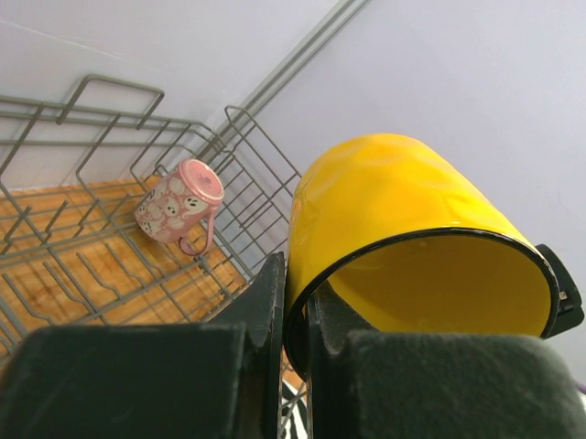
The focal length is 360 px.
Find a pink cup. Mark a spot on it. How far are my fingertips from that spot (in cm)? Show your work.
Where the fingertips would meet: at (296, 267), depth ≈ 14.9 cm
Pink cup: at (188, 197), depth ≈ 51.6 cm
Ahead = object depth - fingertip depth = 51.6 - 14.9 = 36.7 cm
Right of the fingertips ≈ -15.9 cm
Down from the fingertips ≈ -5.5 cm
Total distance = sqrt(ahead^2 + right^2 + down^2) = sqrt(36.7^2 + (-15.9)^2 + (-5.5)^2) = 40.4 cm
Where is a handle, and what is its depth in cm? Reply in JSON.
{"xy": [186, 247], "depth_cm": 58.7}
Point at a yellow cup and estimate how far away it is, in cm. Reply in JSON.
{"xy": [417, 219], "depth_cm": 10.5}
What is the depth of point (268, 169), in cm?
73.1
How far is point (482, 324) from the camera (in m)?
0.15
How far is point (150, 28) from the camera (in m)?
0.40
